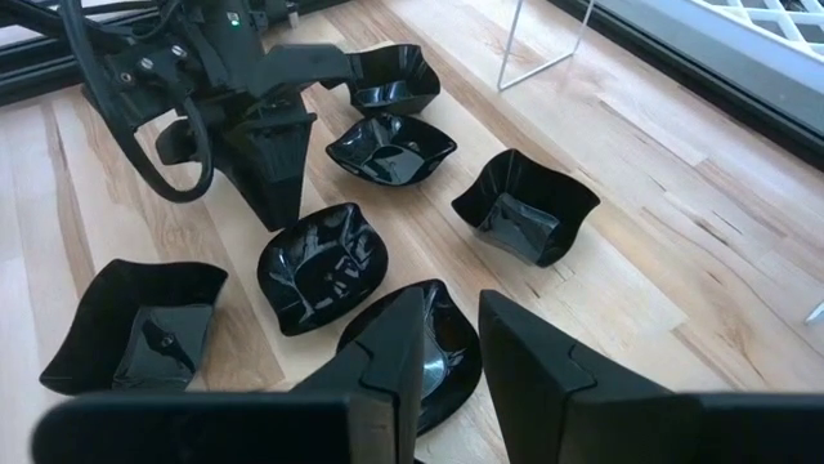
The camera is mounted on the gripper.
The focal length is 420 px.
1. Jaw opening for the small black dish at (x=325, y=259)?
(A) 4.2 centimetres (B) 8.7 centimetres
B
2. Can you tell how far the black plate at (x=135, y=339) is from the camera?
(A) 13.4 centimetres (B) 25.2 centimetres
B
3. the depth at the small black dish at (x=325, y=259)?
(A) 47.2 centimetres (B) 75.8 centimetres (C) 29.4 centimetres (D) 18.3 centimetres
C
